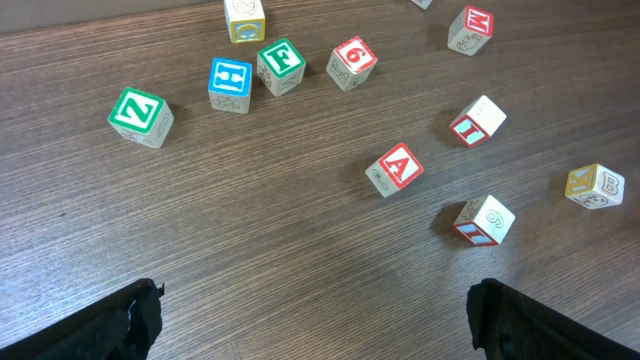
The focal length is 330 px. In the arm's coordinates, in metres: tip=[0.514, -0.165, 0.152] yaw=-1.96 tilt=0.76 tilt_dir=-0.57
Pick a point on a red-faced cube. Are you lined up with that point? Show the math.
Red-faced cube: at (352, 60)
Going straight down, the gripper lands at: (282, 284)
Gap right in the picture ≈ 0.048 m
Gap up in the picture ≈ 0.180 m
Picture right, in the arm's axes = (cos(yaw), sin(yaw)) = (cos(-1.96), sin(-1.96)) = (-0.379, -0.925)
Picture up, in the arm's axes = (-sin(yaw), cos(yaw)) = (0.925, -0.379)
Move = gap right · picture right + gap up · picture up = 0.048 · (-0.379, -0.925) + 0.180 · (0.925, -0.379) = (0.148, -0.113) m
Target = tip + move = (0.514, -0.165) + (0.148, -0.113) = (0.662, -0.278) m
Length of the move = √(0.148² + (-0.113)²) = 0.186 m
Lined up (within 0.02 m)? 0.186 ≥ 0.02, so no
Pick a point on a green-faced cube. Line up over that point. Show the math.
Green-faced cube: at (281, 60)
Going straight down, the gripper lands at: (282, 284)
Gap right in the picture ≈ -0.010 m
Gap up in the picture ≈ 0.170 m
Picture right, in the arm's axes = (cos(yaw), sin(yaw)) = (cos(-1.96), sin(-1.96)) = (-0.379, -0.925)
Picture up, in the arm's axes = (-sin(yaw), cos(yaw)) = (0.925, -0.379)
Move = gap right · picture right + gap up · picture up = -0.010 · (-0.379, -0.925) + 0.170 · (0.925, -0.379) = (0.161, -0.055) m
Target = tip + move = (0.514, -0.165) + (0.161, -0.055) = (0.675, -0.220) m
Length of the move = √(0.161² + (-0.055)²) = 0.170 m
Lined up already (within 0.02 m)? 0.170 ≥ 0.02, so no
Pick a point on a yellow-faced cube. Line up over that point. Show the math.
Yellow-faced cube: at (594, 189)
Going straight down, the gripper lands at: (282, 284)
Gap right in the picture ≈ 0.273 m
Gap up in the picture ≈ 0.083 m
Picture right, in the arm's axes = (cos(yaw), sin(yaw)) = (cos(-1.96), sin(-1.96)) = (-0.379, -0.925)
Picture up, in the arm's axes = (-sin(yaw), cos(yaw)) = (0.925, -0.379)
Move = gap right · picture right + gap up · picture up = 0.273 · (-0.379, -0.925) + 0.083 · (0.925, -0.379) = (-0.027, -0.284) m
Target = tip + move = (0.514, -0.165) + (-0.027, -0.284) = (0.487, -0.449) m
Length of the move = √((-0.027)² + (-0.284)²) = 0.285 m
Lined up already (within 0.02 m)? 0.285 ≥ 0.02, so no
